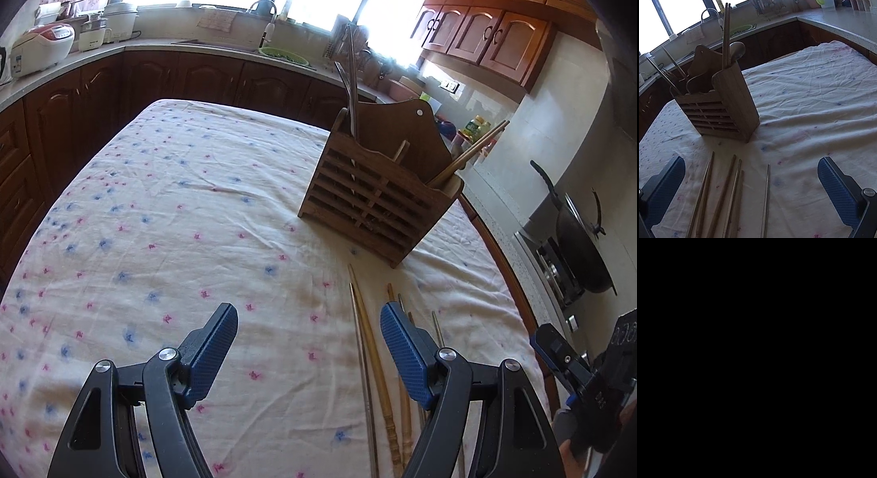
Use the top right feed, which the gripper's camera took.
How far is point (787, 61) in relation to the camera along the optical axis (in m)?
0.53

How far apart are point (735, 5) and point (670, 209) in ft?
6.43

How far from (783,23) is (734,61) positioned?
110.3cm

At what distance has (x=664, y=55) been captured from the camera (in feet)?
5.89

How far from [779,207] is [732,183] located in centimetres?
8.8

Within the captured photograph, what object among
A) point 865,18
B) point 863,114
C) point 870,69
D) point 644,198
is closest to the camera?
point 644,198

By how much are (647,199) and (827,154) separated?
0.22 metres

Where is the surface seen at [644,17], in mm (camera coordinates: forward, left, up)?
(1587, 1566, 1397)

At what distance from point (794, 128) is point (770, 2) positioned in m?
1.50

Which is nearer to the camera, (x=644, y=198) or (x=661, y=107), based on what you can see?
(x=644, y=198)

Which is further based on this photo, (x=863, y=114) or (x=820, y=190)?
(x=863, y=114)

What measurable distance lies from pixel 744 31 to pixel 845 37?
0.99 metres

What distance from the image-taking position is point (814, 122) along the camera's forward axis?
280 mm

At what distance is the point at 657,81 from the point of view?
4.666 feet

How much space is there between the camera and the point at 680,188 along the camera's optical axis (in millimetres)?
266

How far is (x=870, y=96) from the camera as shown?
0.27 meters

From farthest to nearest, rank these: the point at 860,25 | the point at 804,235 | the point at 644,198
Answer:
the point at 860,25 → the point at 804,235 → the point at 644,198

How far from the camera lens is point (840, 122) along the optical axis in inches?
10.07

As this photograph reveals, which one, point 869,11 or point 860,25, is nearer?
point 860,25

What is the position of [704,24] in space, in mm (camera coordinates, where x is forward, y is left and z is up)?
(1579, 590, 1055)

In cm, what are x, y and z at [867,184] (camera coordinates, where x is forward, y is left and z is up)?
(16.2, -13.6, -8.3)

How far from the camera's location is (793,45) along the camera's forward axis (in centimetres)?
123.5

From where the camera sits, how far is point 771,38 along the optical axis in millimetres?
1210
